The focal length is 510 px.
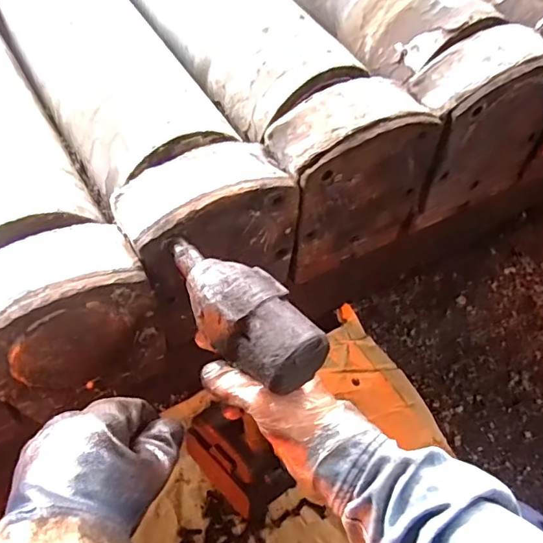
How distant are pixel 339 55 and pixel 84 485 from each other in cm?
45.9

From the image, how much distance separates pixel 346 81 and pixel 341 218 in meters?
0.126

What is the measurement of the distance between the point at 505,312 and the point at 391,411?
1.057 feet

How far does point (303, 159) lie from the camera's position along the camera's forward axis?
0.485 metres

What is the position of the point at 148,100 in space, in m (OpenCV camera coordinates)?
(-0.119, -0.156, 0.520)

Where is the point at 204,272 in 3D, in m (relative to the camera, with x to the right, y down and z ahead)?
(-0.053, 0.004, 0.396)

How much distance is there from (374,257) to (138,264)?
2.050 feet

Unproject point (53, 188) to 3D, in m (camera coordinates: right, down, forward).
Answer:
(-0.201, -0.072, 0.478)

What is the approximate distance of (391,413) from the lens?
0.812 meters

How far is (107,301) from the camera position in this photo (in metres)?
0.412

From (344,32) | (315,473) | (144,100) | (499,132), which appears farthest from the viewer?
(344,32)

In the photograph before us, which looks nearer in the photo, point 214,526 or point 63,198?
point 63,198

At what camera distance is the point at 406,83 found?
57.2 centimetres

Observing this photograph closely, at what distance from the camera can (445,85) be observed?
0.547m

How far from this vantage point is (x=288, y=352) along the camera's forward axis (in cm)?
33.9

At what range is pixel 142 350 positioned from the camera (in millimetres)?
493

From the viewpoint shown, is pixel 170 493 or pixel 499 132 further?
pixel 170 493

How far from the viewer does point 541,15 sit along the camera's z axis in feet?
2.111

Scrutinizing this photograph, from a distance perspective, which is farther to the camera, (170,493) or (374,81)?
(170,493)

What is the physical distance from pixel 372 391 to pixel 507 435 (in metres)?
0.237

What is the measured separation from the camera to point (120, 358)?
0.478 m

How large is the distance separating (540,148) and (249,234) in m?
0.405

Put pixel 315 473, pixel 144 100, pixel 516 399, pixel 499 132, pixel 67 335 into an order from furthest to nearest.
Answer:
pixel 516 399 > pixel 499 132 > pixel 144 100 > pixel 67 335 > pixel 315 473
